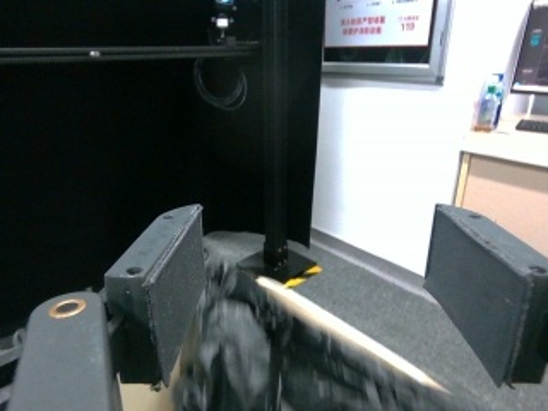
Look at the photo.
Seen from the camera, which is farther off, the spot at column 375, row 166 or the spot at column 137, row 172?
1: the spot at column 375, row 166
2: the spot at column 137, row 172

1

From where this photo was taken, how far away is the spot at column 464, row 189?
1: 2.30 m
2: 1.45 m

2

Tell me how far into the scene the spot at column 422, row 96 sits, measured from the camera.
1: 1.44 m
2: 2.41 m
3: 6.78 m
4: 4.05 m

1

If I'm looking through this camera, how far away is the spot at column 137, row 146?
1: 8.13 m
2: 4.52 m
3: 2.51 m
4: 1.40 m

4

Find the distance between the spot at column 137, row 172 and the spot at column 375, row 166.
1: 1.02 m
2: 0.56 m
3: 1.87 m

1

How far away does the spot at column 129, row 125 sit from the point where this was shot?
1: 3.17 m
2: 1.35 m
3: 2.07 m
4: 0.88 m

2

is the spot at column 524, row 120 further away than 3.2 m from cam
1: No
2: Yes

1

